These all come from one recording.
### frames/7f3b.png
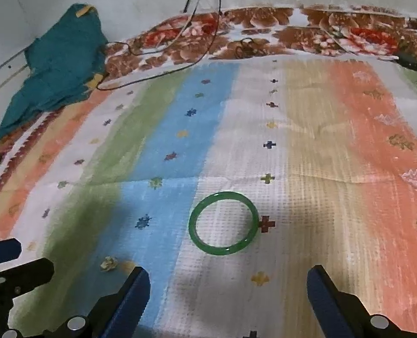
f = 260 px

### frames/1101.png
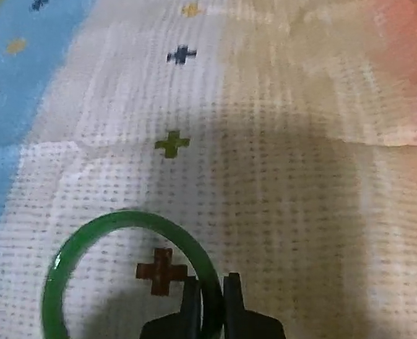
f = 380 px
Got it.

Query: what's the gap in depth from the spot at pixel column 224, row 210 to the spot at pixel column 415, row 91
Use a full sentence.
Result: The spot at pixel column 415, row 91 is farther from the camera than the spot at pixel column 224, row 210 by 25 mm.
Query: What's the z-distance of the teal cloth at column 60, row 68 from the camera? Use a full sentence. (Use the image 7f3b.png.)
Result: The teal cloth at column 60, row 68 has a depth from the camera of 744 mm.
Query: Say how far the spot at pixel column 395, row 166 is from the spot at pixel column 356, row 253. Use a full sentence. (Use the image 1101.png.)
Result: The direct distance between the spot at pixel column 395, row 166 and the spot at pixel column 356, row 253 works out to 46 mm.
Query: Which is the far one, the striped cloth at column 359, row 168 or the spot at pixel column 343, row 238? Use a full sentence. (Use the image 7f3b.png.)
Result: Of the striped cloth at column 359, row 168 and the spot at pixel column 343, row 238, the more remote from the camera is the striped cloth at column 359, row 168.
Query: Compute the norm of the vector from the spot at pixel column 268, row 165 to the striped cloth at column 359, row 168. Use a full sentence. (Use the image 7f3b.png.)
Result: The vector from the spot at pixel column 268, row 165 to the striped cloth at column 359, row 168 has a length of 111 mm.
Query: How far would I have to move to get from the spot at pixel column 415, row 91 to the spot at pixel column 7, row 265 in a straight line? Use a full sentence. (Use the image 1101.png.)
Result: Between the spot at pixel column 415, row 91 and the spot at pixel column 7, row 265, the distance is 217 mm.
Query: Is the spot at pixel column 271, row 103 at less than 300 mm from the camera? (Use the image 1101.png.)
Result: yep
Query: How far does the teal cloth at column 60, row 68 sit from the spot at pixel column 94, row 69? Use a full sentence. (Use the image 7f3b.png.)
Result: The 3D distance between the spot at pixel column 94, row 69 and the teal cloth at column 60, row 68 comes to 130 mm.
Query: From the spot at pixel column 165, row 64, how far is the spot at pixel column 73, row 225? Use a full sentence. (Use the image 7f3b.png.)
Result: The 3D distance between the spot at pixel column 165, row 64 and the spot at pixel column 73, row 225 comes to 537 mm.
